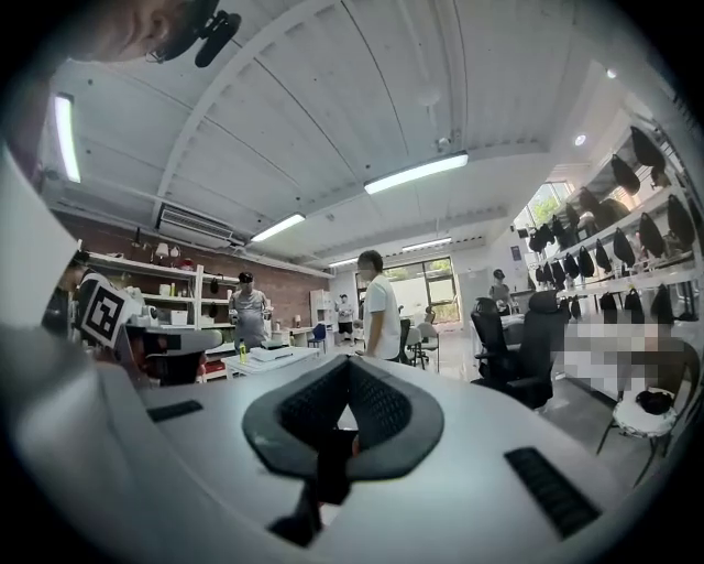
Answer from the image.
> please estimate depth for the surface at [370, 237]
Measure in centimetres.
403.5 cm
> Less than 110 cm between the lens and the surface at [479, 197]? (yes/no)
no
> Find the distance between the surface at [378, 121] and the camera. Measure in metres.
1.272 m
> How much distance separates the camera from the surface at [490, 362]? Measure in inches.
42.8 in
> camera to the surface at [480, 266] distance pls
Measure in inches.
158.0 in
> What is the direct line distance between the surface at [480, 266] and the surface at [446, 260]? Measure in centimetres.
101.1 cm
